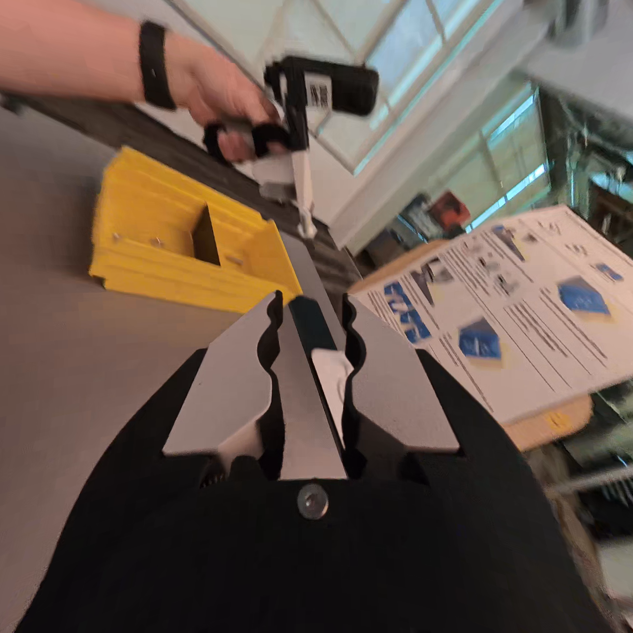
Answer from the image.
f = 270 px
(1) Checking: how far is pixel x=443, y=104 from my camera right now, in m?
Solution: 2.862 metres
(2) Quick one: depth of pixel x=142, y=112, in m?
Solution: 2.200 metres
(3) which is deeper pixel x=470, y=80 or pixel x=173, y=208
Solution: pixel x=470, y=80
